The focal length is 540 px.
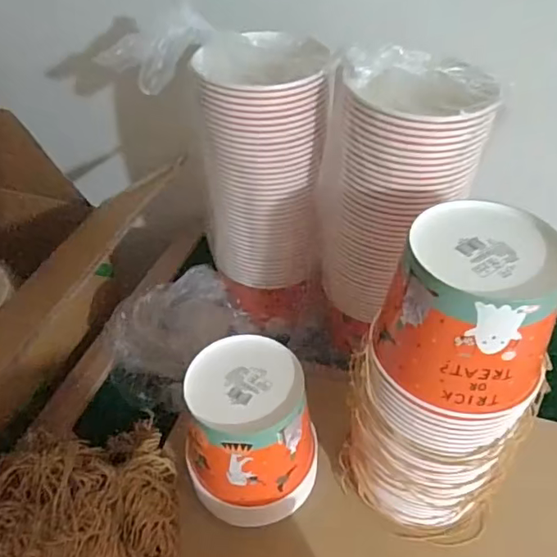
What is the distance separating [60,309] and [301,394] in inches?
17.64

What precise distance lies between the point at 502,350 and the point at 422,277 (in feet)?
0.286

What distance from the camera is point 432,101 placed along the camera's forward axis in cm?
55.7

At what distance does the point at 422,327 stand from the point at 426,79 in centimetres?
26.9

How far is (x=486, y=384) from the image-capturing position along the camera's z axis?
46.1cm

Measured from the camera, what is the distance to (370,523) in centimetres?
63.4

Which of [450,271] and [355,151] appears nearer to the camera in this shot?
[450,271]

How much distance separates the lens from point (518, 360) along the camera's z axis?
17.61 inches

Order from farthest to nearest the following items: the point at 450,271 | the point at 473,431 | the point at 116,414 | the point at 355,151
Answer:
the point at 116,414 → the point at 355,151 → the point at 473,431 → the point at 450,271

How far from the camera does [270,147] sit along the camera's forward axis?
626 millimetres

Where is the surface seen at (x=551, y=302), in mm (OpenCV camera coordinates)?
(220, 19, 434)

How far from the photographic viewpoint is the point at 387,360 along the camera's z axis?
0.516m

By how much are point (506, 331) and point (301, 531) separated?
1.205ft

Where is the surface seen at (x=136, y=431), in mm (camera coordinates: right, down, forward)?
(-192, 206, 726)

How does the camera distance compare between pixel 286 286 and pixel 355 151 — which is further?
pixel 286 286

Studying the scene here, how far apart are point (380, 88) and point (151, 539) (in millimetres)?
557

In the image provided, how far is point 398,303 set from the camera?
0.485m

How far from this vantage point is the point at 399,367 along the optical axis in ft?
1.641

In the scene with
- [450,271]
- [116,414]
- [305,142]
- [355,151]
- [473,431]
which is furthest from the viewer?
[116,414]

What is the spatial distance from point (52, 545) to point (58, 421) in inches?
7.56

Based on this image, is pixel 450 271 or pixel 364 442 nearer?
pixel 450 271

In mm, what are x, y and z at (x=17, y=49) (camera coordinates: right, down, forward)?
(-525, -460, 1082)

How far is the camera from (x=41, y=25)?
1.103 m
